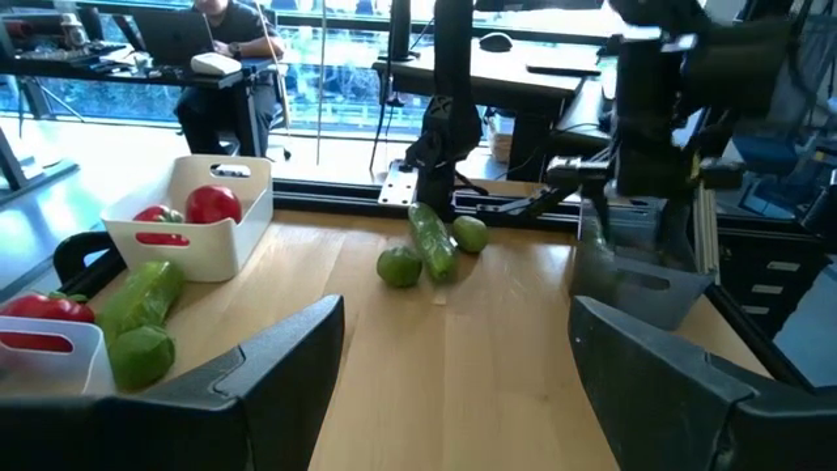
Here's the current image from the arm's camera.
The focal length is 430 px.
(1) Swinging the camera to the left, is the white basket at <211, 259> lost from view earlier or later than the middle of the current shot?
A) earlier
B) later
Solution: B
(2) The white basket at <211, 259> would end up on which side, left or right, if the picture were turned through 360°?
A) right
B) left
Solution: B
